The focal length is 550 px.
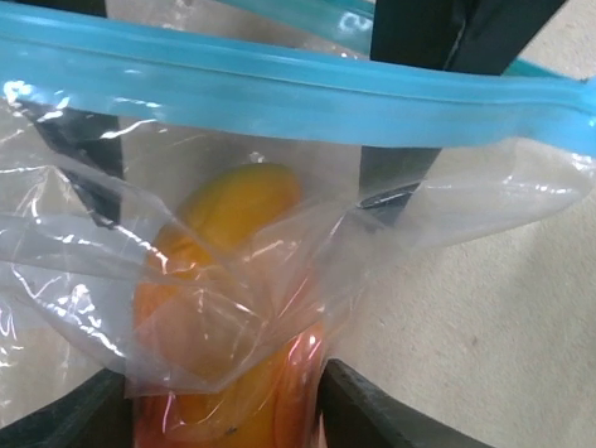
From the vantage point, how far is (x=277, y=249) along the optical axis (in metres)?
0.126

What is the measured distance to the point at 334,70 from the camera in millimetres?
81

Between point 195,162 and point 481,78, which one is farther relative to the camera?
point 195,162

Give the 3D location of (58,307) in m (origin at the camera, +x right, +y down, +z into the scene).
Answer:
(-0.078, 0.027, 0.170)

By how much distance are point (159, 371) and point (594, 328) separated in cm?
14.6

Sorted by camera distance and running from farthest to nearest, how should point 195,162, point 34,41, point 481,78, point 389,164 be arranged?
1. point 195,162
2. point 389,164
3. point 481,78
4. point 34,41

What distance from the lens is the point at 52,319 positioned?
0.172m

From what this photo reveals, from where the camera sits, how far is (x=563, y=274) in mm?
190

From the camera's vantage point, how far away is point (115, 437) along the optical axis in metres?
0.098

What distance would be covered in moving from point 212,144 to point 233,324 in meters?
0.072

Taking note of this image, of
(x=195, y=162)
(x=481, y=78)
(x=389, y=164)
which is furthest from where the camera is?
(x=195, y=162)

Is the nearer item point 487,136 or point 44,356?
point 487,136

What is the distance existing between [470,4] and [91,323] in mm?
139

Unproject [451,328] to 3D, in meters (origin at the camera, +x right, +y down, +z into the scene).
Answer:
(0.050, 0.035, 0.187)

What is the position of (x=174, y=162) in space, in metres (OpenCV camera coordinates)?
(-0.039, -0.019, 0.170)

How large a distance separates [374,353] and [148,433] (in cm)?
8.7

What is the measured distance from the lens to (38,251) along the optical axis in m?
0.168

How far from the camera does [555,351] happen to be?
7.44 inches

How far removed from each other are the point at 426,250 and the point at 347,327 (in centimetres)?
3.7

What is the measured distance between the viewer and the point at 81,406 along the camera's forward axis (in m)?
0.096

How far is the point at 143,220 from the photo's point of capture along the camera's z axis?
0.121m

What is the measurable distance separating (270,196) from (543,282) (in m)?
0.108

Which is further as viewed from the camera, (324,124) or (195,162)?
(195,162)
